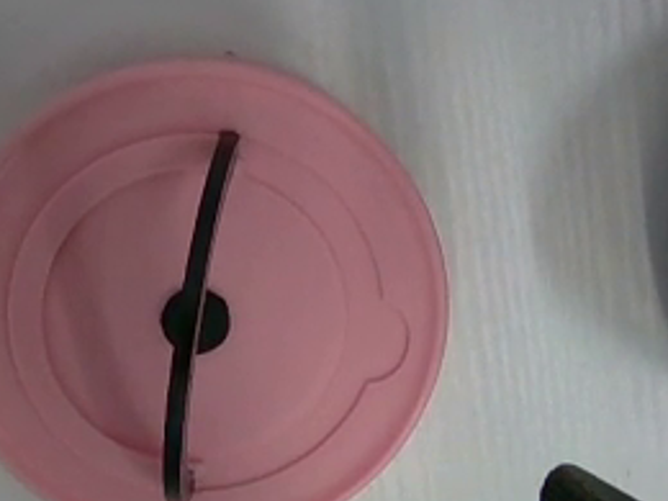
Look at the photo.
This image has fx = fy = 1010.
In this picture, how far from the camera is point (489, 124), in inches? 10.1 inches
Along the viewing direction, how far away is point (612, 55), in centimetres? 25.5 centimetres
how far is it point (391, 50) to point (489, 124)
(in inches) 1.2 inches
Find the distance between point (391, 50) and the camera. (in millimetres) 248 millimetres
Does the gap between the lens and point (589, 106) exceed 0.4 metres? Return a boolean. false
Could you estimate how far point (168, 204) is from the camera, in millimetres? 234 millimetres
